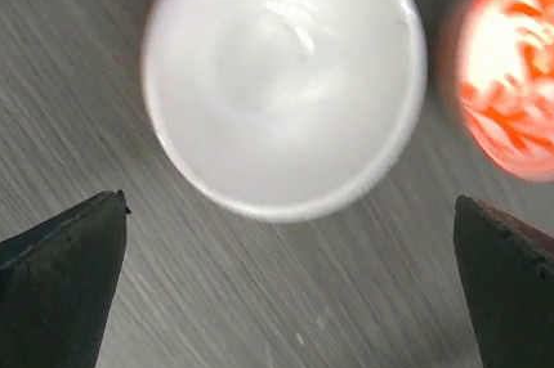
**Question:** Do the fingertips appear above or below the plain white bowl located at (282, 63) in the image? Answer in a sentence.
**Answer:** In the image, the fingertips are below the plain white bowl located at (282, 63).

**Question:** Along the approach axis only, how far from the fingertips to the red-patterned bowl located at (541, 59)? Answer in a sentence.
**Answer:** In the gripper's forward direction, the gap from the tips to the red-patterned bowl located at (541, 59) measures 15.6 centimetres.

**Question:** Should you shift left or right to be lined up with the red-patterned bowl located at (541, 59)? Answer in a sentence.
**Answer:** The red-patterned bowl located at (541, 59) is positioned to the gripper's right.

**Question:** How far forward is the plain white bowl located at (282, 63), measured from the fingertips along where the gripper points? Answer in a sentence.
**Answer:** The remaining forward travel before the fingers are even with the plain white bowl located at (282, 63) is 11.7 centimetres.

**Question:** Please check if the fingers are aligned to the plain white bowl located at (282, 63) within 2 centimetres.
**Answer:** No

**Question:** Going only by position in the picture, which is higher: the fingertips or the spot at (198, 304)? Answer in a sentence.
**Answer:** The fingertips are higher in the picture.

